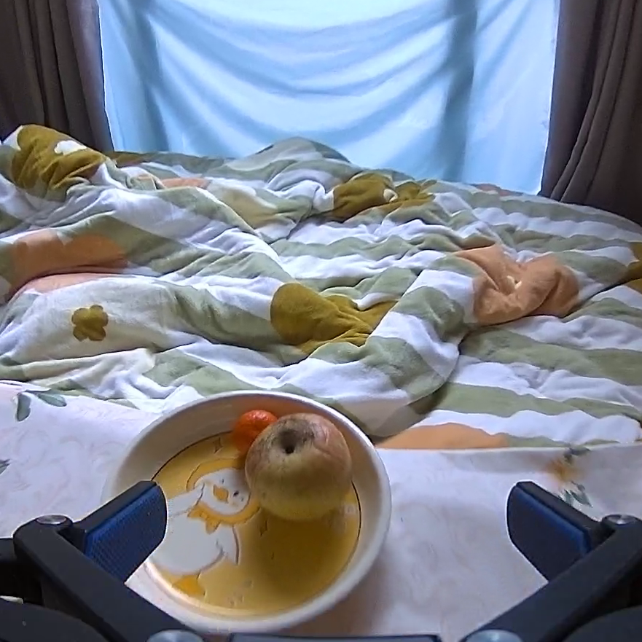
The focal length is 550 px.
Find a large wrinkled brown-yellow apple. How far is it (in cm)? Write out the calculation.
Location: (298, 468)
Edges: (245, 467), (351, 467)
Apparent size = 351 - 245 = 106 px
Real size: about 6.8 cm
Distance from the camera = focal length * real size / apparent size = 550 * 6.8 / 106 = 35.3 cm
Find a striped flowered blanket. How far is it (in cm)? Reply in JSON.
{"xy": [452, 316], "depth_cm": 78.5}
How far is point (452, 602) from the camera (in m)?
0.320
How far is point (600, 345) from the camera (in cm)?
78.5
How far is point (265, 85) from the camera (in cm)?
138.5
